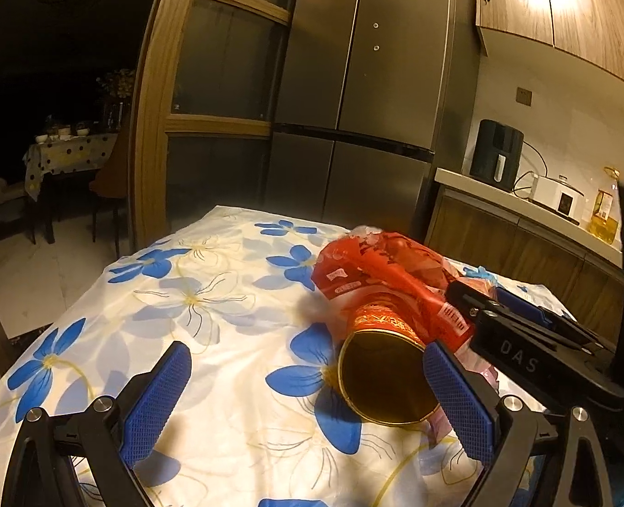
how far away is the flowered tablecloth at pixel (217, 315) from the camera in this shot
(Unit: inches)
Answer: Roughly 8.7 in from the viewpoint.
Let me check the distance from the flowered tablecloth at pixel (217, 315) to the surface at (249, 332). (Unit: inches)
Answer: About 1.3 in apart.
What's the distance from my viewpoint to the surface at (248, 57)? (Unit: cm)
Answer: Estimated at 104.3 cm.
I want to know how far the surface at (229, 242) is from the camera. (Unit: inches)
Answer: Maybe 14.4 in.
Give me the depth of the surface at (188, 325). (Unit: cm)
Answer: About 20.1 cm.
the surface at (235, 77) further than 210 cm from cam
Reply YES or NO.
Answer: NO.
